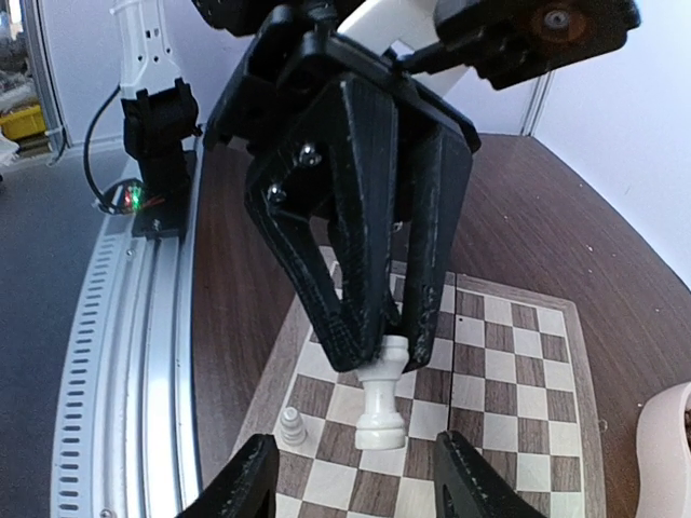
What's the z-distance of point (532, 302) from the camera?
34.1 centimeters
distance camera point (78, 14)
39.0 centimeters
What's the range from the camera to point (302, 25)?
9.7 centimeters
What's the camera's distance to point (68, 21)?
38.8 centimeters
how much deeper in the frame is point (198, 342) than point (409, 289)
19.2 centimeters
